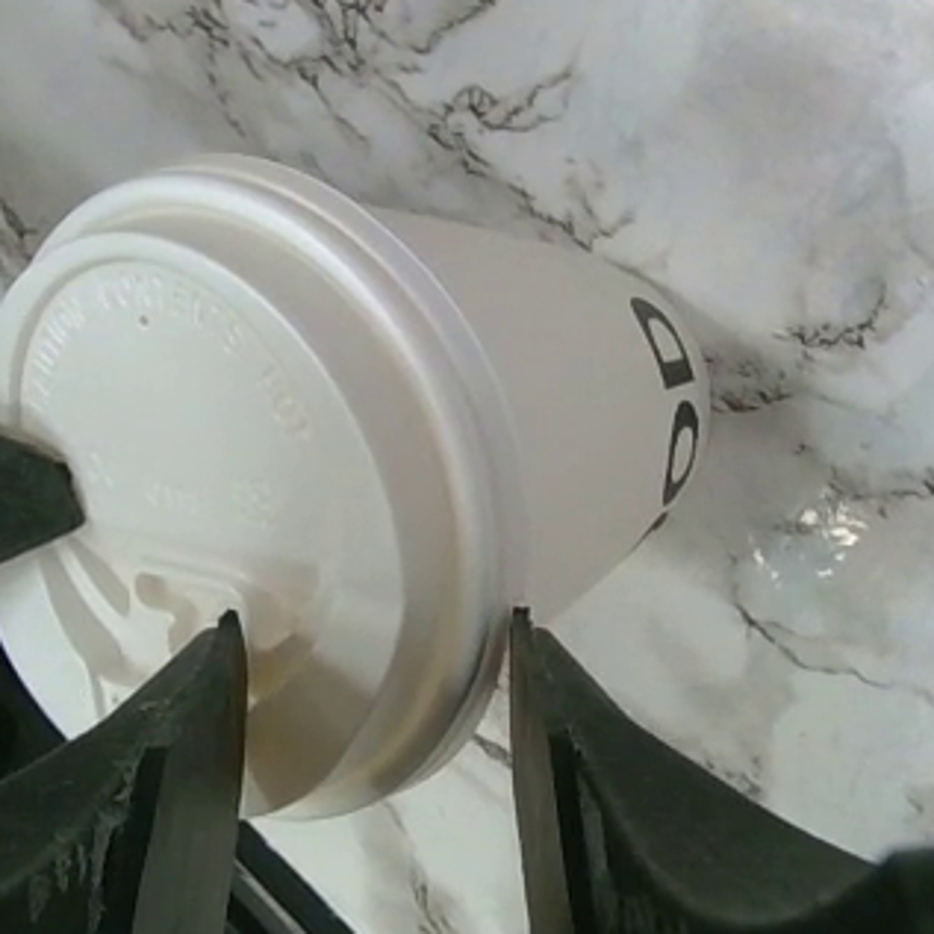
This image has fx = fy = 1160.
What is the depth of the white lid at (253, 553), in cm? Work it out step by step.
Actual span ≈ 8.5 cm
Opposite edges: (220, 159), (275, 808)
Apparent span = √((275 − 220)² + (808 − 159)²) = 651 px
Distance from the camera = focal length × actual span ÷ apparent span = 1160 × 8.5 ÷ 651 = 15.1 cm
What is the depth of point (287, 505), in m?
0.141
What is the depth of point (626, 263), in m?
0.236
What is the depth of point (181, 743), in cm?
10.5
